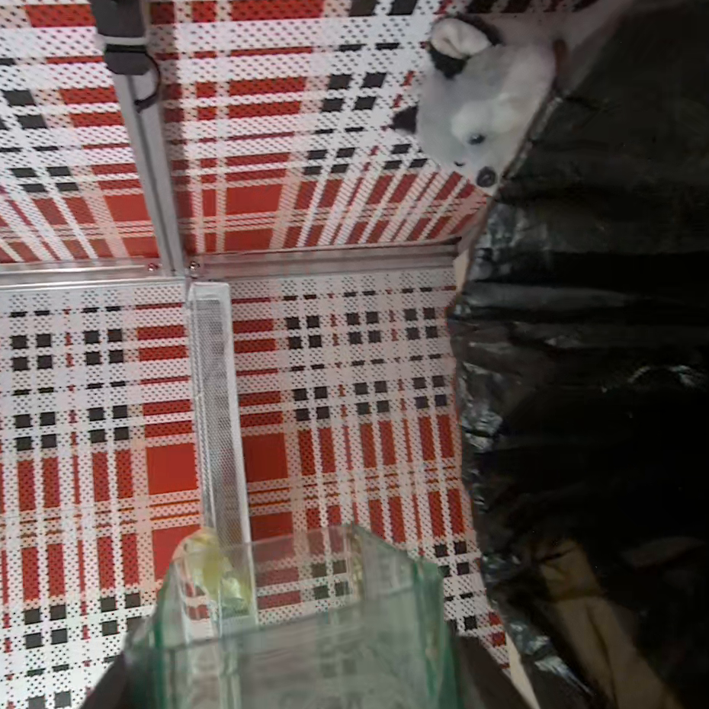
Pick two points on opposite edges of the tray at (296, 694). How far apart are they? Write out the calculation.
Actual span ≈ 5.0 cm
Edges: (135, 700), (454, 659)
Span in pixels = √((454 − 135)² + (700 − 659)²) = 322 px
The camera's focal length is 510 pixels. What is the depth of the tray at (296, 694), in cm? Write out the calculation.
Distance = focal length × actual span / span in pixels = 510 × 5.0 / 322 = 7.9 cm
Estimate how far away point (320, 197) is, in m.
0.682
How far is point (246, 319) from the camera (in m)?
0.828
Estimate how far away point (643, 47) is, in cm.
15.0
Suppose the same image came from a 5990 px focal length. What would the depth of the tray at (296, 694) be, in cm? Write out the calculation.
Distance = focal length × actual span / span in pixels = 5990 × 5.0 / 322 = 93.0 cm
